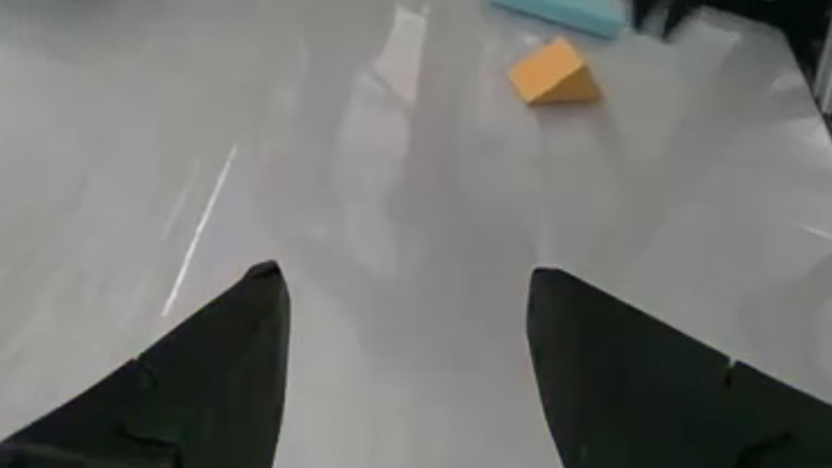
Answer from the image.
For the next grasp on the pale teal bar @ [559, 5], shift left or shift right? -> right
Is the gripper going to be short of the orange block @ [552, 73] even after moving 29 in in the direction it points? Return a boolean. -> false
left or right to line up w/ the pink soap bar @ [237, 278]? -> no pink soap bar in this image
